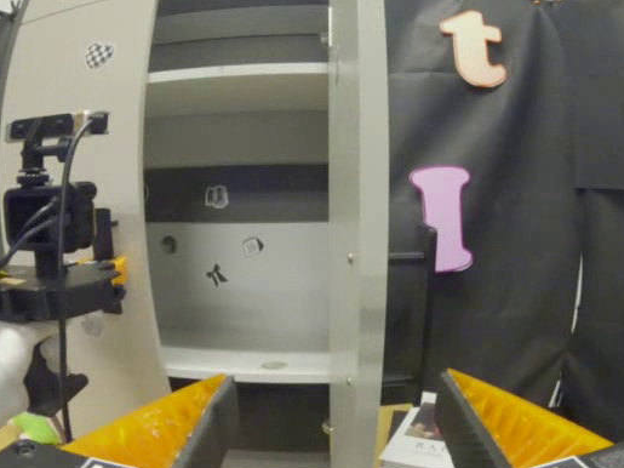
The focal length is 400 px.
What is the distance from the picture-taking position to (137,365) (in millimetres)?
482

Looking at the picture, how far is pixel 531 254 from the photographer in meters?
1.001

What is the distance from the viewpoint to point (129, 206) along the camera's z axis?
44.3 centimetres

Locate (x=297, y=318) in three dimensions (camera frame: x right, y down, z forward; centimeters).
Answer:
(-3.3, 21.1, 83.6)

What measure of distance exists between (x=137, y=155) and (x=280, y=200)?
395 millimetres

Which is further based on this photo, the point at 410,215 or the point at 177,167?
the point at 410,215

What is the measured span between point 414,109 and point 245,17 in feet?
1.831

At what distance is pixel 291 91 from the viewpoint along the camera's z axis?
0.515 metres

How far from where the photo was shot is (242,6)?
0.501m

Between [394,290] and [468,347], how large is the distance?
1.080ft

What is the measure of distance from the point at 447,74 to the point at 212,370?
3.253 feet

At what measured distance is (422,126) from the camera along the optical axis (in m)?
0.960

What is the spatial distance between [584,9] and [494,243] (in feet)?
2.986

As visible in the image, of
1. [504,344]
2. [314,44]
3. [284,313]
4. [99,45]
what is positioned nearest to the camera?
[99,45]

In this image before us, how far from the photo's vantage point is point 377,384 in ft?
0.728

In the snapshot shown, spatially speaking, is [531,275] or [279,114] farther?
[531,275]

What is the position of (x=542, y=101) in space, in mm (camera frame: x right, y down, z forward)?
(683, -451, 949)

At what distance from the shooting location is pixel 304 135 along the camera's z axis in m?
0.720

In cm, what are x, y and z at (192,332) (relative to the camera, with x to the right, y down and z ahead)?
(-25.4, 23.5, 76.7)

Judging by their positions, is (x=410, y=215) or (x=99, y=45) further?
(x=410, y=215)

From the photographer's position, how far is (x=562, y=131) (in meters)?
0.950

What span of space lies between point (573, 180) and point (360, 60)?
1.088 metres

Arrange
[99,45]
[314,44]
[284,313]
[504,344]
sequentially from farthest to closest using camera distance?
1. [504,344]
2. [284,313]
3. [314,44]
4. [99,45]
